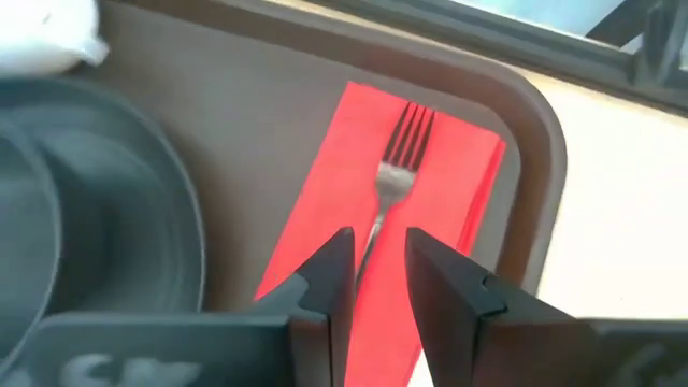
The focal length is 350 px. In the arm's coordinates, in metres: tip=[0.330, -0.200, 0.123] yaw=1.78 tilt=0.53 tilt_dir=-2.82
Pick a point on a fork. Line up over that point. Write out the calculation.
Fork: at (392, 184)
Going straight down, the gripper lands at: (371, 252)
Gap right in the picture ~ 0.015 m
Gap up in the picture ~ 0.046 m
Picture right, in the arm's axes = (cos(yaw), sin(yaw)) = (cos(1.78), sin(1.78)) = (-0.208, 0.978)
Picture up, in the arm's axes = (-sin(yaw), cos(yaw)) = (-0.978, -0.208)
Move = gap right * picture right + gap up * picture up = 0.015 * (-0.208, 0.978) + 0.046 * (-0.978, -0.208) = (-0.048, 0.005) m
Target = tip + move = (0.330, -0.200) + (-0.048, 0.005) = (0.282, -0.195) m
Distance to move = sqrt((-0.048)**2 + 0.005**2) = 0.048 m
Lined up to begin with (within 0.02 m)? 0.048 >= 0.02, so no
